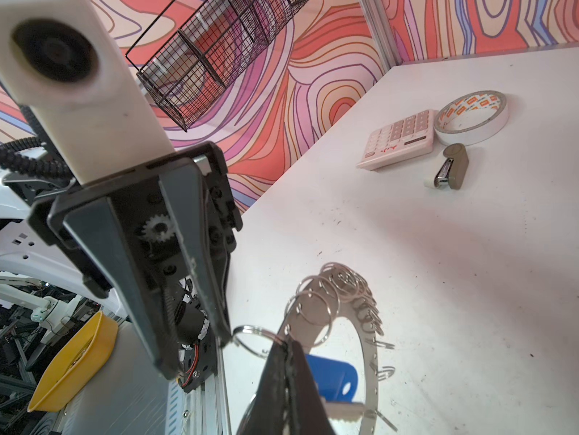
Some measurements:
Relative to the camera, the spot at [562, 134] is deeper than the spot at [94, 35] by 22 centimeters.
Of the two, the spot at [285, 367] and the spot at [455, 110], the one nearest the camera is the spot at [285, 367].
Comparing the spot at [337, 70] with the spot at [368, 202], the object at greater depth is the spot at [337, 70].
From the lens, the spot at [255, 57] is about 55 centimeters away.
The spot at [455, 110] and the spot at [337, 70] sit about 37 centimeters from each other.
